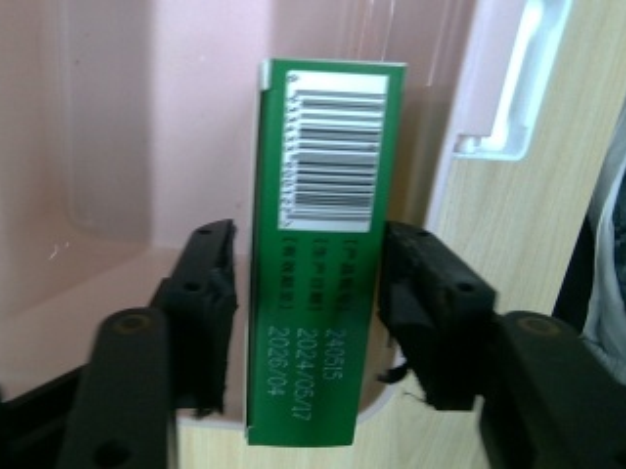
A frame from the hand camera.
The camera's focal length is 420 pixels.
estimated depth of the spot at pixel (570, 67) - 0.228 m
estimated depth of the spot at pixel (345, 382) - 0.124 m
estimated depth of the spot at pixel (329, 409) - 0.127 m
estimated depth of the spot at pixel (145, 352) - 0.061 m
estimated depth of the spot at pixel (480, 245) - 0.255 m
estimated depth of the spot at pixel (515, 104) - 0.121 m
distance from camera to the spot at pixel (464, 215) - 0.248 m
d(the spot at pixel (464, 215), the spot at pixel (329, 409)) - 0.158 m
